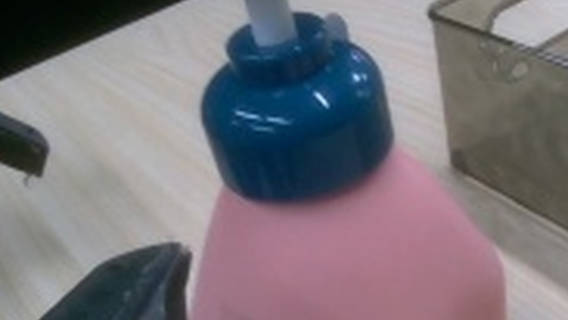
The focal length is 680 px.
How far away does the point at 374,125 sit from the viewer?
0.133m

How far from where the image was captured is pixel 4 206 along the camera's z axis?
0.382m

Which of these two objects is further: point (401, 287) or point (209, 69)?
point (209, 69)

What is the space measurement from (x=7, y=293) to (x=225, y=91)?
0.229 meters

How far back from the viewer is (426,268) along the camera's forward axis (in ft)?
0.467

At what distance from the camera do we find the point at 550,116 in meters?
0.236

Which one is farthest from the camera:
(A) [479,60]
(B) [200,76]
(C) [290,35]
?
(B) [200,76]

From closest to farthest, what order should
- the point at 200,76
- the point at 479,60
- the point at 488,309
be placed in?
the point at 488,309 → the point at 479,60 → the point at 200,76

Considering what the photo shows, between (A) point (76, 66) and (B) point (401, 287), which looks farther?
(A) point (76, 66)

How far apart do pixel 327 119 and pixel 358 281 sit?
3.4 cm

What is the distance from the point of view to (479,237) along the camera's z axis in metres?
0.160

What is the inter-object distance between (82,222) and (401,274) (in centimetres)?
24.7

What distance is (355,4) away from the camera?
0.490 m

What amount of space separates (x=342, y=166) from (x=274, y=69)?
2.2 cm

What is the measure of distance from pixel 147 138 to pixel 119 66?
10.8 centimetres

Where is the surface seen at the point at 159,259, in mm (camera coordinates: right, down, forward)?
(-17, 14, 94)

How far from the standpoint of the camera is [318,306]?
0.138 metres

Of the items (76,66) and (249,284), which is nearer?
(249,284)

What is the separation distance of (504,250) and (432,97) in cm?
12.7

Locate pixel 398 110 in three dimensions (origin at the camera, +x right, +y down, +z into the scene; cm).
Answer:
(6.3, -2.7, 36.7)

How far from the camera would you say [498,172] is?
282 mm

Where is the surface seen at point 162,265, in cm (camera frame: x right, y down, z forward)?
(-1.6, 1.4, 9.3)

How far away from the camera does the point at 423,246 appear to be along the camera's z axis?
0.142 m
